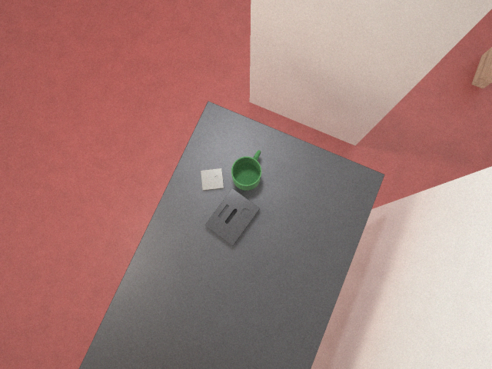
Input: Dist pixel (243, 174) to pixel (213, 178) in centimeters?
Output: 9.0
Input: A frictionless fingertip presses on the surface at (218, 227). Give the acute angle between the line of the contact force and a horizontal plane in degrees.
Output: 90
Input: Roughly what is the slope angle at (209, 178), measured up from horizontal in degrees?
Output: 0
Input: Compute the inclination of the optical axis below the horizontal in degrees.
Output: 80
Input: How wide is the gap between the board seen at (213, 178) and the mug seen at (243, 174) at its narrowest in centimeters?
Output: 2.8
